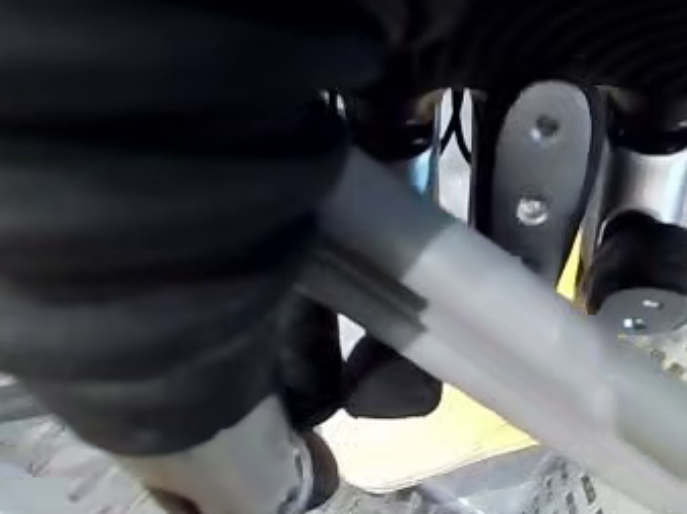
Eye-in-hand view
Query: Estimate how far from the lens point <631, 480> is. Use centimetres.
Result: roughly 8.0 centimetres
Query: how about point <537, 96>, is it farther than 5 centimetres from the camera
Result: yes
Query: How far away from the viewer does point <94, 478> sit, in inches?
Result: roughly 10.8 inches
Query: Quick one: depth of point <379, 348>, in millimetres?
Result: roughly 108 millimetres
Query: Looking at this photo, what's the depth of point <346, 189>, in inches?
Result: roughly 2.9 inches
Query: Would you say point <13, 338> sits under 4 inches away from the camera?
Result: yes
